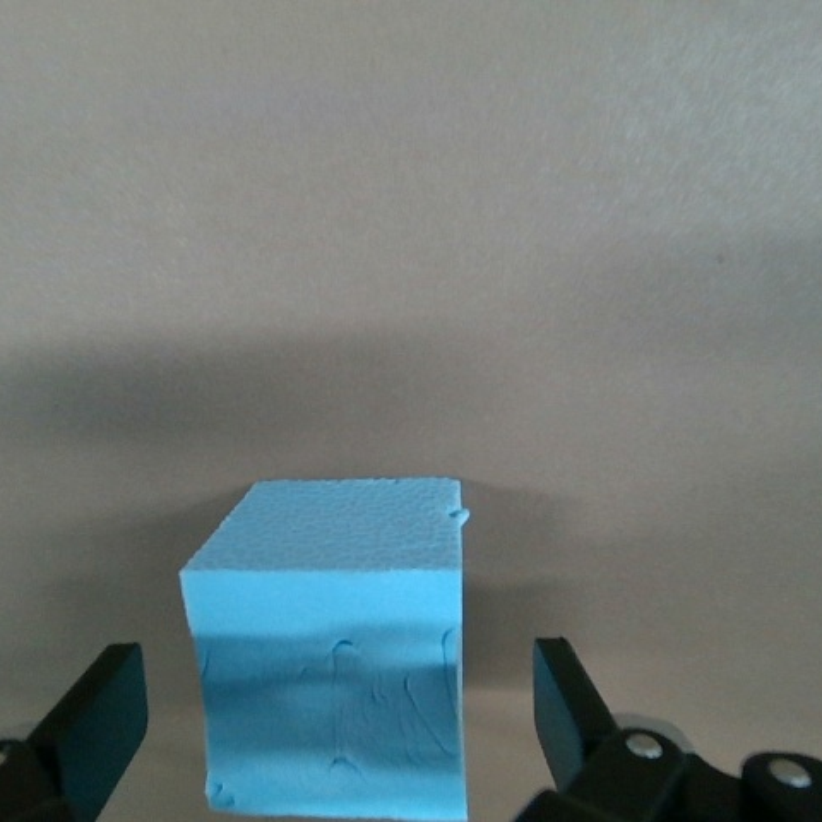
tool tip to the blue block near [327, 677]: 3.4cm
